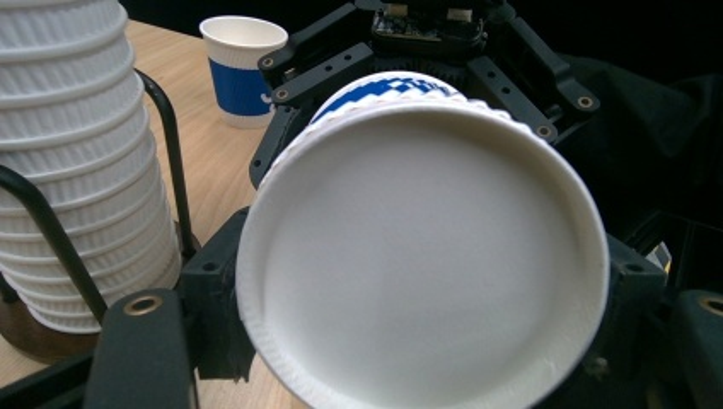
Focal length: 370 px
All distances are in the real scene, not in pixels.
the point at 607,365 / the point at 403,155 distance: 0.06 m
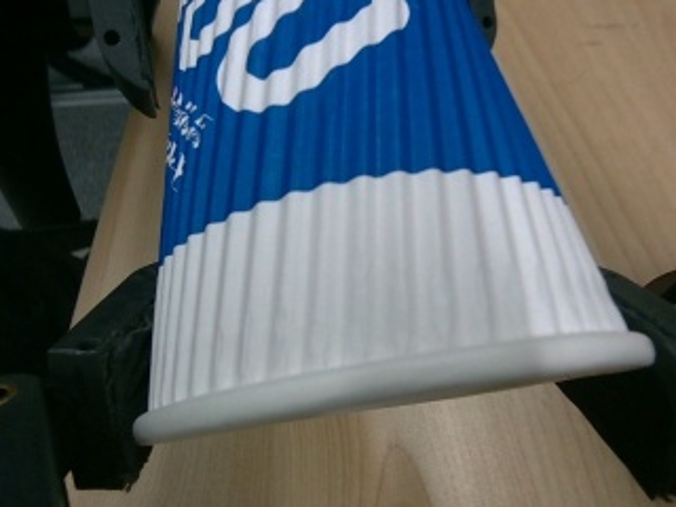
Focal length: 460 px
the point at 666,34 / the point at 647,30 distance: 0.01 m
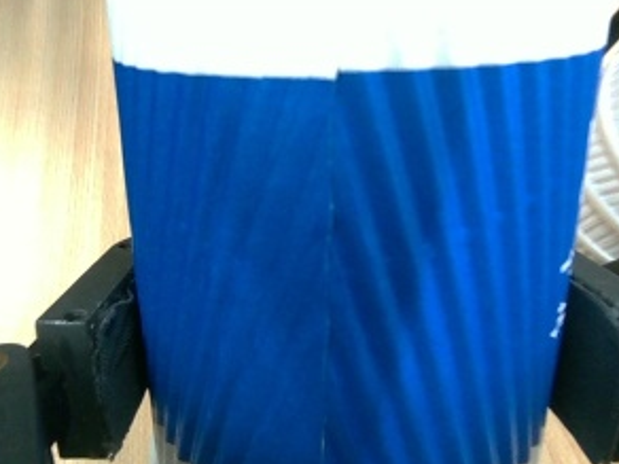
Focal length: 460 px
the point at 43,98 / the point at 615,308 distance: 0.23 m
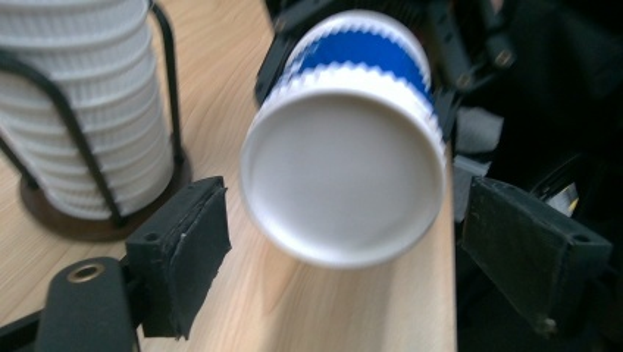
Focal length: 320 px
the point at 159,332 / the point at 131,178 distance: 0.15 m
